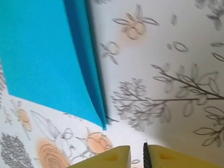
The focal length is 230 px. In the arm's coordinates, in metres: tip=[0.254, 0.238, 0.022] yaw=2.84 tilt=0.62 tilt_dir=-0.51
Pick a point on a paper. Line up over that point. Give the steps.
Paper: at (38, 25)
Where the gripper would land: (153, 140)
Offset right in the image: about -0.067 m
Offset up in the image: about 0.047 m
Image right, in the arm's axes = (cos(yaw), sin(yaw)) = (cos(2.84), sin(2.84)) = (-0.955, 0.297)
Image up, in the arm's axes = (-sin(yaw), cos(yaw)) = (-0.297, -0.955)
Move = offset right * image right + offset up * image up = -0.067 * (-0.955, 0.297) + 0.047 * (-0.297, -0.955) = (0.050, -0.065) m
Goal = tip + move = (0.254, 0.238) + (0.050, -0.065) = (0.304, 0.173) m
Length of the move = sqrt(0.050^2 + (-0.065)^2) = 0.082 m
Lined up before moving (within 0.02 m)? 0.082 >= 0.02, so no
